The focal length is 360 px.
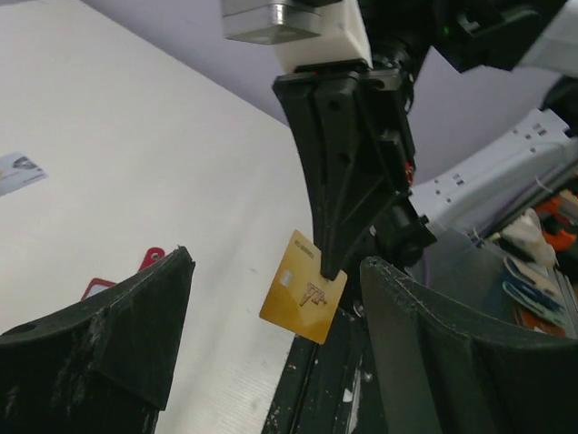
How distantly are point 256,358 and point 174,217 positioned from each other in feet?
0.721

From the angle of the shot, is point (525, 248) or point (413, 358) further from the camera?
point (525, 248)

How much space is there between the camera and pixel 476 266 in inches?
29.25

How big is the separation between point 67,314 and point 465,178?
0.471m

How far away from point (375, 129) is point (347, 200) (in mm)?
47

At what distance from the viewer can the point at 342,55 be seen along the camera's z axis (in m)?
0.197

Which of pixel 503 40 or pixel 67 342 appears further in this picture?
pixel 503 40

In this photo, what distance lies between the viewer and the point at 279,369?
419 mm

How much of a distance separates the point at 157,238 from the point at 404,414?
1.386 ft

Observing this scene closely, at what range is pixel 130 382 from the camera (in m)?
0.092

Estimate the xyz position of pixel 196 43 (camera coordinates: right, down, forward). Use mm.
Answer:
(-200, -376, 771)

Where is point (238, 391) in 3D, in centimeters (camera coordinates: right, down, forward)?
(-5.5, 19.0, 38.3)

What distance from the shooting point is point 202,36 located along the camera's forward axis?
2.487 ft

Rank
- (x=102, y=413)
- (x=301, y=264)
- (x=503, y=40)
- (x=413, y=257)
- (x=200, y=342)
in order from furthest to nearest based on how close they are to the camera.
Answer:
1. (x=413, y=257)
2. (x=200, y=342)
3. (x=503, y=40)
4. (x=301, y=264)
5. (x=102, y=413)

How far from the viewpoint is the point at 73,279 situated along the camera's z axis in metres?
0.384

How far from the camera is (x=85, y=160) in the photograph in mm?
495

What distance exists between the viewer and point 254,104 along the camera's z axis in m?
0.810

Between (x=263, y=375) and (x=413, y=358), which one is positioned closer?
(x=413, y=358)

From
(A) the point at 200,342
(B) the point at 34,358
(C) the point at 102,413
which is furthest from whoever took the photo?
(A) the point at 200,342

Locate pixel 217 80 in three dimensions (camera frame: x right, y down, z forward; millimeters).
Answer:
(-161, -308, 805)

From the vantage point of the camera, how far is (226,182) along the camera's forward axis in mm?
587

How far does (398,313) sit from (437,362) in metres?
0.025

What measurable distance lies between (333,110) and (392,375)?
0.144m
